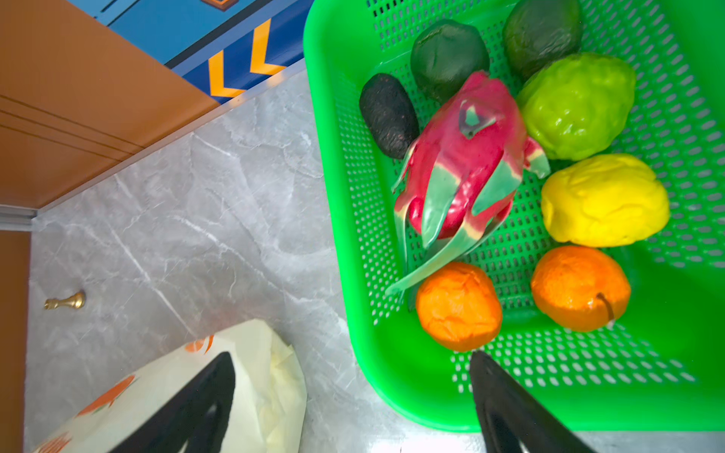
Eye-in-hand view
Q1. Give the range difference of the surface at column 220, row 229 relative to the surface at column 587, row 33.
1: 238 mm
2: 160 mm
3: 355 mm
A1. 2

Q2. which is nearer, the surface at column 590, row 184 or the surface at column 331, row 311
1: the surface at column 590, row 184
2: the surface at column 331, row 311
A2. 1

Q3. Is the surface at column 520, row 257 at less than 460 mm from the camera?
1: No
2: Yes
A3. 2

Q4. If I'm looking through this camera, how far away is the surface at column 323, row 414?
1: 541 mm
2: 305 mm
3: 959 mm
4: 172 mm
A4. 2

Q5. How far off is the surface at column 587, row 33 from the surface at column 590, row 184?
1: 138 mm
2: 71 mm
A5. 1

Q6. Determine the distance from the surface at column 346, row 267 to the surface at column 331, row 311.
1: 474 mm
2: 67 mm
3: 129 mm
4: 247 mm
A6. 3

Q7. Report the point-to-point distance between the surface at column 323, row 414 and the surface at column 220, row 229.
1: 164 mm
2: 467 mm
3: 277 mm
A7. 3

